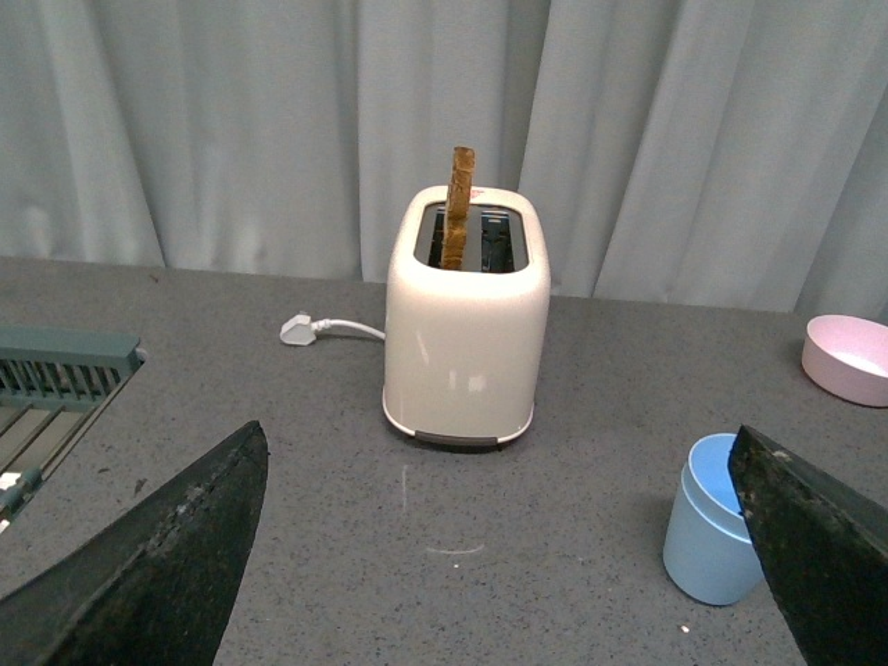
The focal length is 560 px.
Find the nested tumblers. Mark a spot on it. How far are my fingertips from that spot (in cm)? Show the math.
Where the fingertips would meet: pixel (499, 441), depth ~ 10.2 cm
Nested tumblers: pixel (718, 521), depth ~ 34.3 cm
Ahead = object depth - fingertip depth = 34.3 - 10.2 = 24.1 cm
Right of the fingertips ~ 16.1 cm
Down from the fingertips ~ 9.4 cm
Distance = sqrt(ahead**2 + right**2 + down**2) = sqrt(24.1**2 + 16.1**2 + 9.4**2) = 30.5 cm
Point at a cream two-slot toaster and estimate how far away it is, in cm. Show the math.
Position in the image: (468, 335)
Edge pixels: (386, 312), (545, 320)
Span in pixels = sqrt((545 - 386)**2 + (320 - 312)**2) = 159 px
Real span ~ 12.5 cm
Depth = focal length * real span / span in pixels = 560 * 12.5 / 159 = 44.0 cm
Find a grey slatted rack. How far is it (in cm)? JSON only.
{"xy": [54, 382], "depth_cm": 60.8}
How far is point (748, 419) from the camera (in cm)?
55.0
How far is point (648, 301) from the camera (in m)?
0.737
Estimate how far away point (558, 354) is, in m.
0.625
